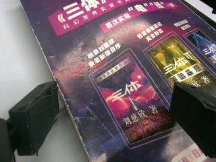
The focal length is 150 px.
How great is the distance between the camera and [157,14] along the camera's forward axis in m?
0.17

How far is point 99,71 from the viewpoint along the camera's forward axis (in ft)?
0.44

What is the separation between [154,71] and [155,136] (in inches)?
2.29

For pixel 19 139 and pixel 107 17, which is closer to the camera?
pixel 19 139

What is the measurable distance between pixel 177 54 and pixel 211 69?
0.111 ft

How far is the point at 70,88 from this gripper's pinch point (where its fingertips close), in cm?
3.6

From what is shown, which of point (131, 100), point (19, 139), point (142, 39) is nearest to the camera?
point (19, 139)

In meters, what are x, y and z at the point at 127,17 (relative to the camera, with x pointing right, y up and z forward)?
(0.023, 0.074, 0.173)

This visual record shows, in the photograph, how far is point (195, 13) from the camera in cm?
17.8

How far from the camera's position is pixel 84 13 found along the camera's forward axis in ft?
0.58

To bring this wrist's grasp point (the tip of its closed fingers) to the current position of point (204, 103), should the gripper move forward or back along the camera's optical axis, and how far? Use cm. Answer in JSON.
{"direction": "back", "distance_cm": 3.9}

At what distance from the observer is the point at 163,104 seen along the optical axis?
0.11 metres

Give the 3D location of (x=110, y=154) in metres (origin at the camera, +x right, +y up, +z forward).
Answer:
(0.001, -0.047, 0.093)

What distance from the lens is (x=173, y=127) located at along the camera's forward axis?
0.10 metres

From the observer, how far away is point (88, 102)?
0.12m

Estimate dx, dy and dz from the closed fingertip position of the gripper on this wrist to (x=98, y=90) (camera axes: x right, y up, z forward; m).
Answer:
(-0.011, 0.000, 0.009)

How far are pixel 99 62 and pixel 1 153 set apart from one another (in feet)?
0.35

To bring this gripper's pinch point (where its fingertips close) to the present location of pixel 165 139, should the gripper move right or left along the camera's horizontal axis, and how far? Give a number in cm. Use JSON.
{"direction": "right", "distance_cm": 3.4}

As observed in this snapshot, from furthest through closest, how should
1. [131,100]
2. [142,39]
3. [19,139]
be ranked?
[142,39]
[131,100]
[19,139]

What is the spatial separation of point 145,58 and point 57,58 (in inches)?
3.41

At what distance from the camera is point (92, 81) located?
0.420ft

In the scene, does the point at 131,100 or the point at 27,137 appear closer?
the point at 27,137

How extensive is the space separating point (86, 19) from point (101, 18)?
0.058 feet

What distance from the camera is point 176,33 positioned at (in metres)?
0.16

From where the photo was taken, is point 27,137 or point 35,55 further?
point 35,55

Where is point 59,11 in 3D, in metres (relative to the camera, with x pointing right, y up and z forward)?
(-0.059, 0.084, 0.174)

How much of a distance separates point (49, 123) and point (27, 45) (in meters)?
0.12
